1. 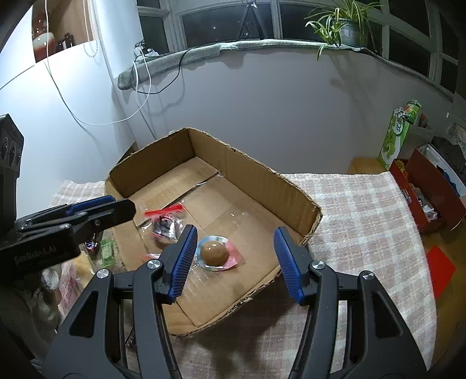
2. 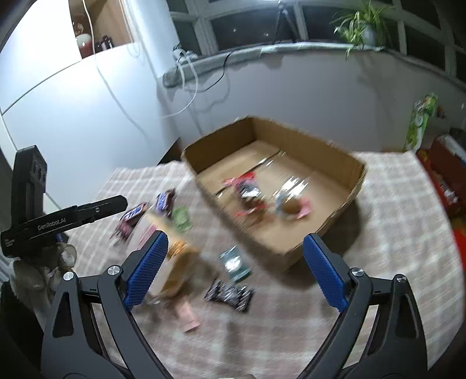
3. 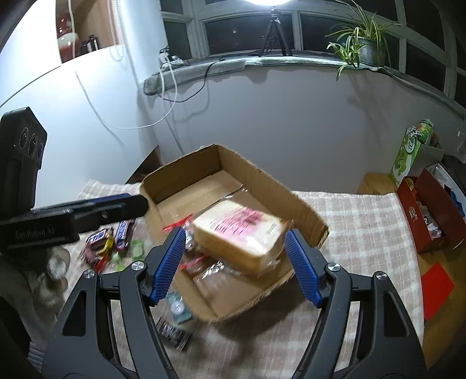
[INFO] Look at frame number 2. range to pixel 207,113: 28 inches
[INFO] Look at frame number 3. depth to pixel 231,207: 9 inches
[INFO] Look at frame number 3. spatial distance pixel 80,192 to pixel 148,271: 21 inches
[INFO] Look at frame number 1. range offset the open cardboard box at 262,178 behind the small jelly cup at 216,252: 1 inch
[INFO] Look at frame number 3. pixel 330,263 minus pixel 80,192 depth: -12 inches
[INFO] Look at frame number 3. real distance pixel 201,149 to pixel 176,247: 10 inches
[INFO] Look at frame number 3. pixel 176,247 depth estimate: 4 inches
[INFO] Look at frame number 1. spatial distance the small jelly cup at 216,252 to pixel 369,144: 29 inches
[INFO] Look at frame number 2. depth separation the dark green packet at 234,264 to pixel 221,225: 2 inches
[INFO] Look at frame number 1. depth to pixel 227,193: 10 inches
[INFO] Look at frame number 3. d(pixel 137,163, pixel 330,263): 30 inches
